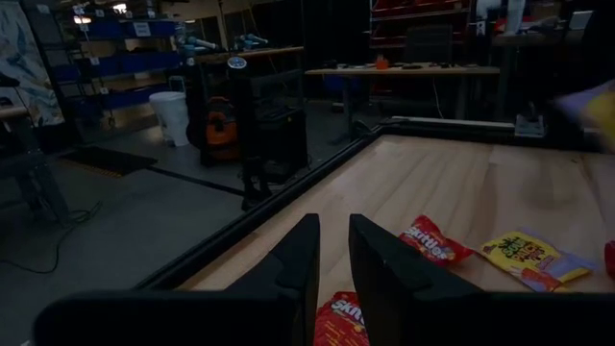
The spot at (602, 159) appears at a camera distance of 1.8 feet.
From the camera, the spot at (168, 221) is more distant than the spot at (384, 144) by 4.8 feet.
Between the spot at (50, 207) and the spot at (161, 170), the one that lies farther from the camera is the spot at (161, 170).
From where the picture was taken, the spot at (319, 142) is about 11.0 feet away.
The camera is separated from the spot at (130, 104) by 15.6 feet.
